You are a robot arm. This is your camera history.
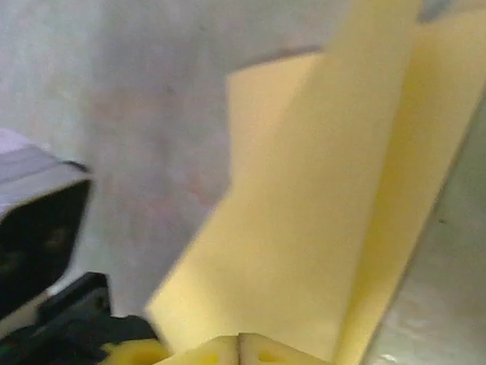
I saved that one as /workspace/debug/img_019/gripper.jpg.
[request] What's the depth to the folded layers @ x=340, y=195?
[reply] 4.5 inches
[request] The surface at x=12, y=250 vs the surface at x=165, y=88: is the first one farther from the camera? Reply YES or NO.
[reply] NO
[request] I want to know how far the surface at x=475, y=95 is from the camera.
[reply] 3.6 inches
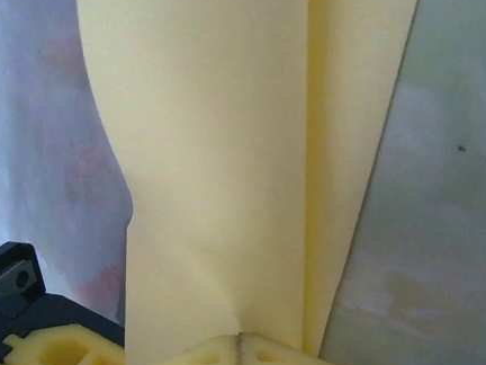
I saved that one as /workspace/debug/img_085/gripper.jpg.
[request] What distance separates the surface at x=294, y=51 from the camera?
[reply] 2.8 inches
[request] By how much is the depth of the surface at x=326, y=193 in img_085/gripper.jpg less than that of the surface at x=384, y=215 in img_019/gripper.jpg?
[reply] 1.4 inches
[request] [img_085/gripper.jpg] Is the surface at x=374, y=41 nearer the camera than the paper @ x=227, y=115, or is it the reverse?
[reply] The surface at x=374, y=41
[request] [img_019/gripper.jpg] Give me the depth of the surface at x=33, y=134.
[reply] 13.7 inches
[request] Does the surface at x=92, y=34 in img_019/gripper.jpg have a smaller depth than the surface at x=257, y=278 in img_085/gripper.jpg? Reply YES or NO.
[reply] NO
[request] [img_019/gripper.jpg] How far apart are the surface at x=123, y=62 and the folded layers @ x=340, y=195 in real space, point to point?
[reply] 5.7 inches
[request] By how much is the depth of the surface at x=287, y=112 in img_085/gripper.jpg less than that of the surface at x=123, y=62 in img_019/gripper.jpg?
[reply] 5.5 inches
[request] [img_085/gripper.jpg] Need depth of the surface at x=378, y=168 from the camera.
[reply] 2.6 inches
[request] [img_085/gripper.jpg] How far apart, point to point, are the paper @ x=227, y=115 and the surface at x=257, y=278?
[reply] 1.3 inches
